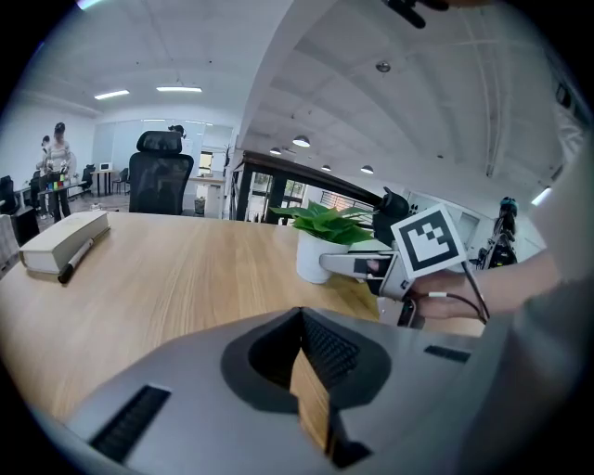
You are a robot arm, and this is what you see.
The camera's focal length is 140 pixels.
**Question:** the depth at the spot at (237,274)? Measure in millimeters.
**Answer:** around 237 mm

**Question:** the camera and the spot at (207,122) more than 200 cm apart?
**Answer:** yep

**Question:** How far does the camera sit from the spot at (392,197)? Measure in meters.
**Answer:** around 0.75 m

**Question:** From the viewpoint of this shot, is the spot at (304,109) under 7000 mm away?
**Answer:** yep

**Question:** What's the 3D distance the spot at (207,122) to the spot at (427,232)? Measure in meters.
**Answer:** around 5.51 m

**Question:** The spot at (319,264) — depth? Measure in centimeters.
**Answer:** around 23 cm

